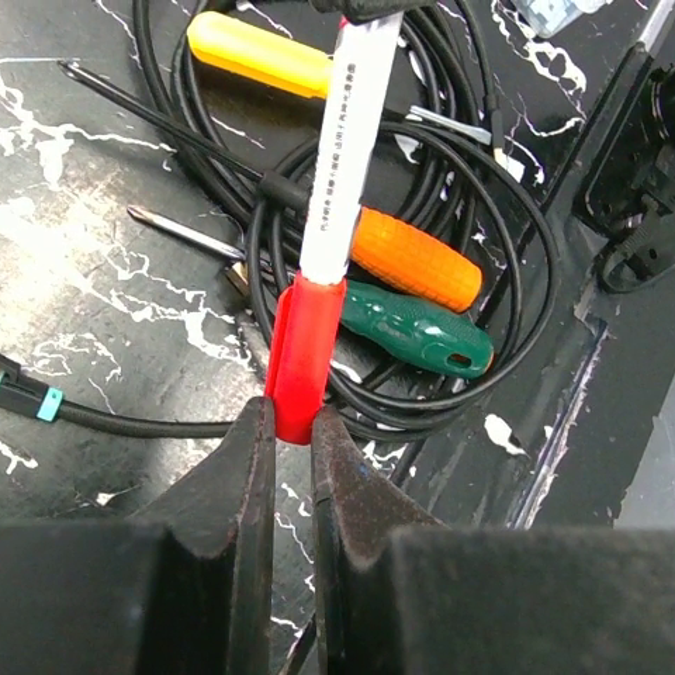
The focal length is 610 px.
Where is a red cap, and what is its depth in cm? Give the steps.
Location: (311, 301)
Edges: (272, 352), (329, 363)
Span in the image = sqrt((329 - 272)^2 + (363 - 352)^2) = 58 px
Physical span ≈ 1.3 cm
Depth = focal length * physical span / span in the image = 610 * 1.3 / 58 = 13.7 cm
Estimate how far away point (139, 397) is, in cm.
23.3
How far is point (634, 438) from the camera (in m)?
0.326
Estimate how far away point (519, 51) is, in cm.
33.2
